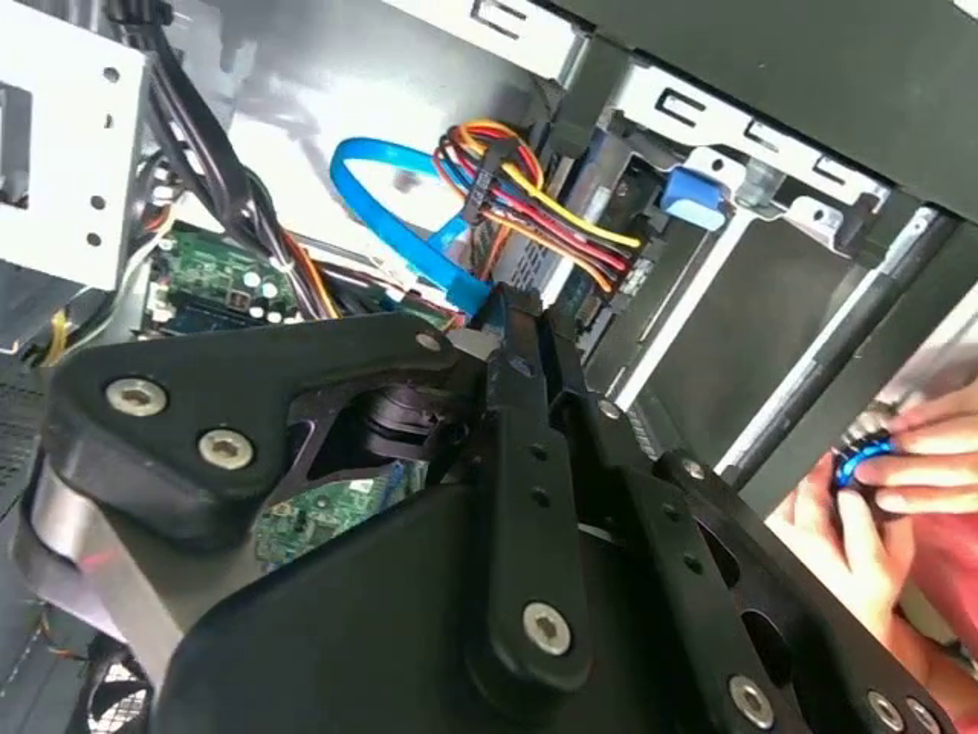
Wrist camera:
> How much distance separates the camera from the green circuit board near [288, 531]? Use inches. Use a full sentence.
In this image, the depth of the green circuit board near [288, 531] is roughly 16.1 inches.
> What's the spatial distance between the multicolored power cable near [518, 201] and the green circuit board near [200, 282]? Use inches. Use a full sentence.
As the crow flies, the multicolored power cable near [518, 201] to the green circuit board near [200, 282] is 8.3 inches.
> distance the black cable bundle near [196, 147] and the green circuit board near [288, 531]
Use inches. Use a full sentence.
The segment joining the black cable bundle near [196, 147] and the green circuit board near [288, 531] has a length of 11.7 inches.
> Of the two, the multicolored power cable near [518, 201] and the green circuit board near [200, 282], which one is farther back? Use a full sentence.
Of the multicolored power cable near [518, 201] and the green circuit board near [200, 282], the one sitting further away is the green circuit board.
